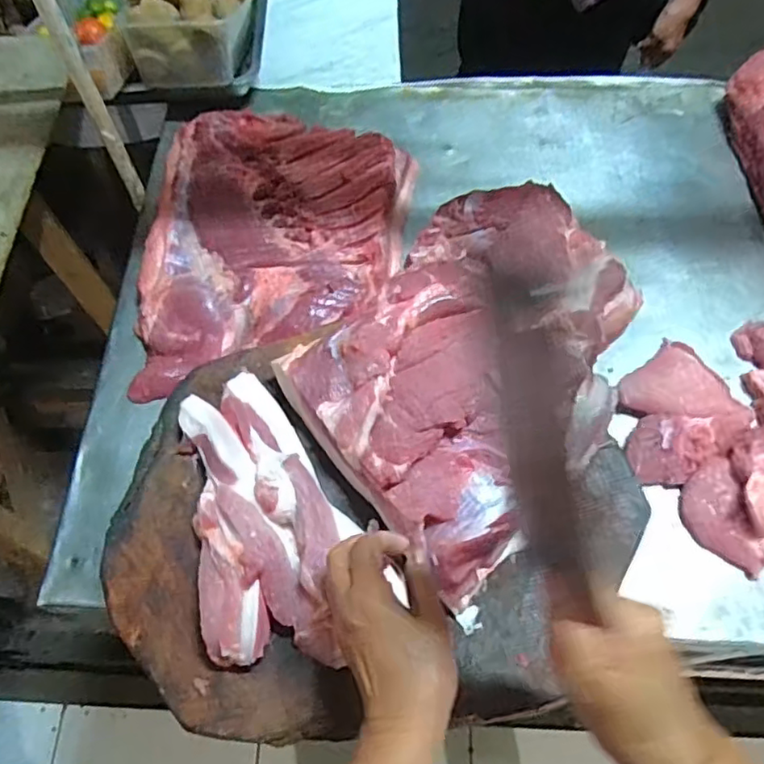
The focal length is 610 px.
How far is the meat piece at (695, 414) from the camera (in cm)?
65.6
